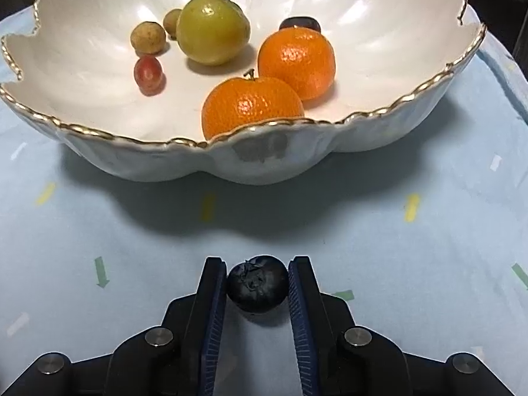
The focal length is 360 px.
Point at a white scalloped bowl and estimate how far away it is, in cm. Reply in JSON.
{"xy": [110, 153], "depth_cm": 11.6}
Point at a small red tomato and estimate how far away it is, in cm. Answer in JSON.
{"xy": [148, 75], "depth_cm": 21.3}
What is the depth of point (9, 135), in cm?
21.2
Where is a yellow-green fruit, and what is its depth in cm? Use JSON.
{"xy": [213, 29], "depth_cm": 20.6}
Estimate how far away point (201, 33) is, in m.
0.21
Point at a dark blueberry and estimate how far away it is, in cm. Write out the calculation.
Pixel: (257, 284)
Opposite edges: (246, 260), (271, 310)
Size in pixels = √((271 − 246)² + (310 − 260)²) = 56 px
Real size ≈ 1.9 cm
Distance = focal length × real size ÷ size in pixels = 360 × 1.9 ÷ 56 = 12.2 cm
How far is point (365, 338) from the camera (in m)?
0.07
